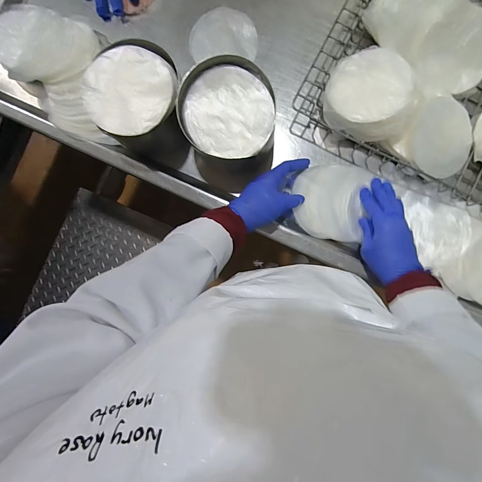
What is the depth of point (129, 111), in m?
0.409
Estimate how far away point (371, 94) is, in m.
0.439
